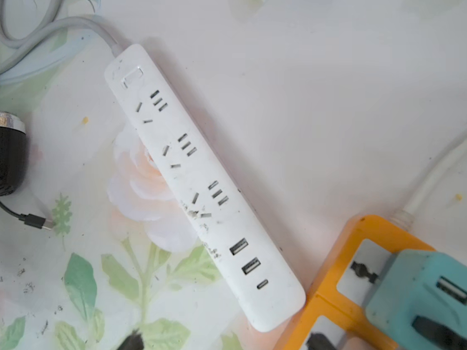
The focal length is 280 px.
Scanning the photo from the right edge inward, does the white power strip show up later than the teal adapter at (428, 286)? Answer: Yes
Which side of the teal adapter do I put my fingers on to slide it closer to the gripper, left or right, in the camera view? Answer: Right
Flicking between left and right images of a stereo camera here, which would appear to jump more: the teal adapter or the white power strip? Answer: The teal adapter
If the white power strip were perfectly sharp in this shot, would any blur on the teal adapter come from it being behind the focus or in front of the focus? Answer: In front of the focus
